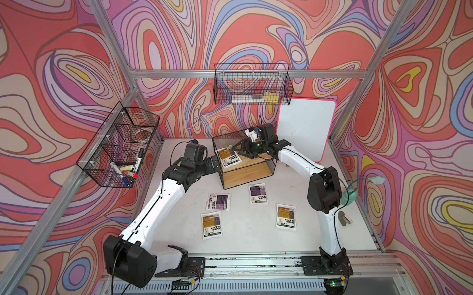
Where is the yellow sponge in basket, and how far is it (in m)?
(275, 97), 0.926 m
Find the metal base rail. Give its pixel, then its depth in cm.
(226, 273), 74.0 cm
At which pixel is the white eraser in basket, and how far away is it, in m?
(252, 98), 0.844 m
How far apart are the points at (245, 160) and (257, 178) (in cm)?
17.4
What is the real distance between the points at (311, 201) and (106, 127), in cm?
84.6
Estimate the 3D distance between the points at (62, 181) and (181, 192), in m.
0.409
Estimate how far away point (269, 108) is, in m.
1.102
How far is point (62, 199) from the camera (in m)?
0.544
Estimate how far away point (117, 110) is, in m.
0.813
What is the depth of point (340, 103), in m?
1.072
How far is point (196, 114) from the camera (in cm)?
112.6
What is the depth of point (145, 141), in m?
0.833
